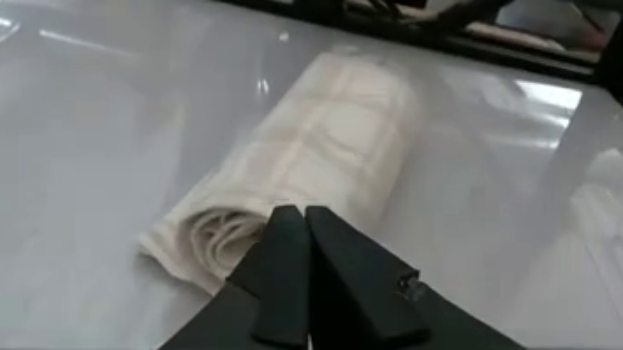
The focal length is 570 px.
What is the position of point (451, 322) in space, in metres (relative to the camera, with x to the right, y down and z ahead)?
(0.015, 0.017, 0.067)

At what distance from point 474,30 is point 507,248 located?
0.435 meters

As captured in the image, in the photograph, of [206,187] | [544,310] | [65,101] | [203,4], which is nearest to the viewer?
[206,187]

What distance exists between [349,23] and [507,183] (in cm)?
30.6

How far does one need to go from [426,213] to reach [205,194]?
0.606ft

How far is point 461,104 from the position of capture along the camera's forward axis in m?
0.578

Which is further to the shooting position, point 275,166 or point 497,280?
point 497,280

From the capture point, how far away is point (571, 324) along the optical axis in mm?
350

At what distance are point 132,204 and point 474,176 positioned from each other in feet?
0.879

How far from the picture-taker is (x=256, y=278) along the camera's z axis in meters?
0.076

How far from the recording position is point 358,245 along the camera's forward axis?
90 millimetres

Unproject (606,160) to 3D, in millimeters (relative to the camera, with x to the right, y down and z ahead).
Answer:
(265, -14, 545)

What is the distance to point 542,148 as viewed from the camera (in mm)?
538

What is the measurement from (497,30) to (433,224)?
1.538 feet

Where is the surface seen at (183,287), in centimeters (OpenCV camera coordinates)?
(-6.9, 6.0, 30.2)

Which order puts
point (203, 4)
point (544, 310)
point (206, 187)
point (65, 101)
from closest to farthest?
point (206, 187)
point (544, 310)
point (65, 101)
point (203, 4)

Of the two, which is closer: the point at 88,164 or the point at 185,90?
the point at 88,164

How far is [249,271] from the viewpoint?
7.8cm

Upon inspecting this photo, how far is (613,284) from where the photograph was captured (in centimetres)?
39.1

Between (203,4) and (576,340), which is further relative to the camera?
(203,4)

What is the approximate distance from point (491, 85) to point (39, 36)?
472mm

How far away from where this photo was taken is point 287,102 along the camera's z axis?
0.383 metres

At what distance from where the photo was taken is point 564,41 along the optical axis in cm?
80.9
